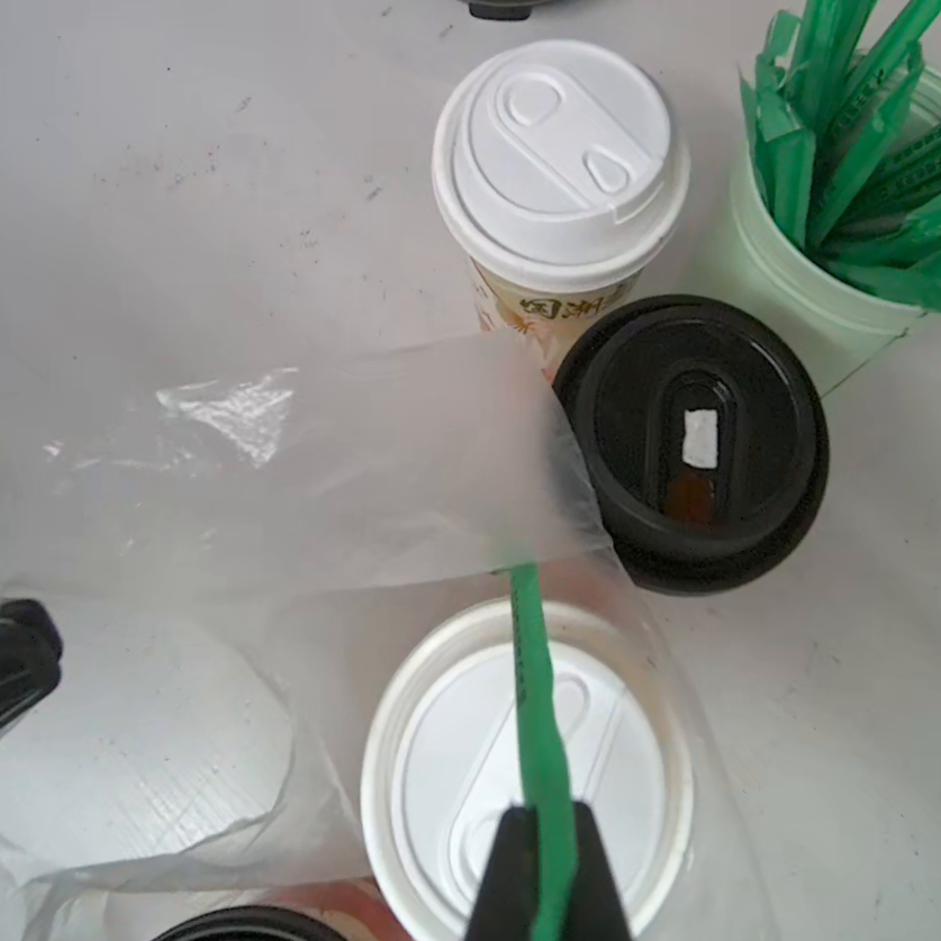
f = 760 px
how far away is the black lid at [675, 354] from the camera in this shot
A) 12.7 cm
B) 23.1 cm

B

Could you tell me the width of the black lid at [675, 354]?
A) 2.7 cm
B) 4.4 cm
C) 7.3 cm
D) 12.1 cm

C

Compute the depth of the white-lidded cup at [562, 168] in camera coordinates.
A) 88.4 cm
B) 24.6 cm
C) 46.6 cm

B

